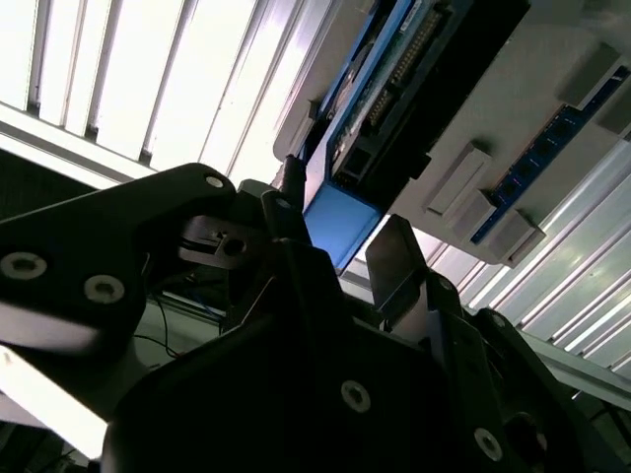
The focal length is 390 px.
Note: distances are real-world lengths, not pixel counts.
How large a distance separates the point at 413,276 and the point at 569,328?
1.079ft

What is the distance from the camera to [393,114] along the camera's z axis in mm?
111

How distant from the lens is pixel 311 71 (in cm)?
24.3

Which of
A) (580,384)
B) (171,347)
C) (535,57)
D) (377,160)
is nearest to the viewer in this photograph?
(377,160)

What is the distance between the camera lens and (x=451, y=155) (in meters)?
0.267

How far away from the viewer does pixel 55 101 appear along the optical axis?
26.5 cm

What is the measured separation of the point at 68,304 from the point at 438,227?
0.893 feet

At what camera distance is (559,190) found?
280 mm

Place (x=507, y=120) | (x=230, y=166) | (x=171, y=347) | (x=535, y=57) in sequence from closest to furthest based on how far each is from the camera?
(x=535, y=57), (x=507, y=120), (x=230, y=166), (x=171, y=347)

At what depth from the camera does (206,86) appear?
25.7 centimetres

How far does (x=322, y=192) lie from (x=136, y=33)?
0.198m

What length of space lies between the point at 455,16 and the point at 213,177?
0.075 meters

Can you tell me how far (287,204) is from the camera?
114 millimetres

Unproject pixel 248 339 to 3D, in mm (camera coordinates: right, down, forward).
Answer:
(-12, 20, 73)

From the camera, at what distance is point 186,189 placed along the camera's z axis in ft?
0.316

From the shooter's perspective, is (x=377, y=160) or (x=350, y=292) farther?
(x=350, y=292)

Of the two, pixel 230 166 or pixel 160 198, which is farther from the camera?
pixel 230 166

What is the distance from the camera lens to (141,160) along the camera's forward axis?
288mm

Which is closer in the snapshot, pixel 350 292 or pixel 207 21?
pixel 207 21

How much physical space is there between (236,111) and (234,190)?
0.582 ft

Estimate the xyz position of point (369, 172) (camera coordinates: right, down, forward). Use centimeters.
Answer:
(1.7, -1.9, 12.1)

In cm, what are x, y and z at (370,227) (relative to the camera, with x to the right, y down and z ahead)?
(1.8, -0.2, 12.9)

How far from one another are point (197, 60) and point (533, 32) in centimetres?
20.5
